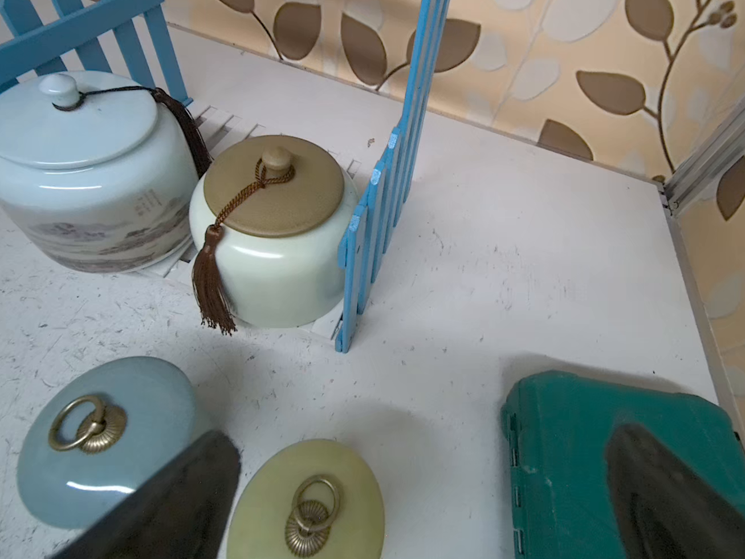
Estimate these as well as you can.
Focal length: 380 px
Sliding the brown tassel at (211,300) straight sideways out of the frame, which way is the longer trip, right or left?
right
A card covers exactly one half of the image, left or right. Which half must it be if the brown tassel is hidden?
left
